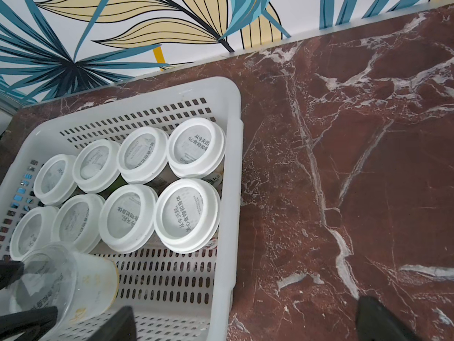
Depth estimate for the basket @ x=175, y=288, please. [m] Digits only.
0.302

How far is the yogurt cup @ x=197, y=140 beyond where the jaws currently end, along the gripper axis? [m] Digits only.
0.205

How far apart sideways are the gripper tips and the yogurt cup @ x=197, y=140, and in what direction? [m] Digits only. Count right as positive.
-0.059

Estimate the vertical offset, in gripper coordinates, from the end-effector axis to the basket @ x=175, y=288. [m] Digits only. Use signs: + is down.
0.170

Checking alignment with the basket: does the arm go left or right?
left

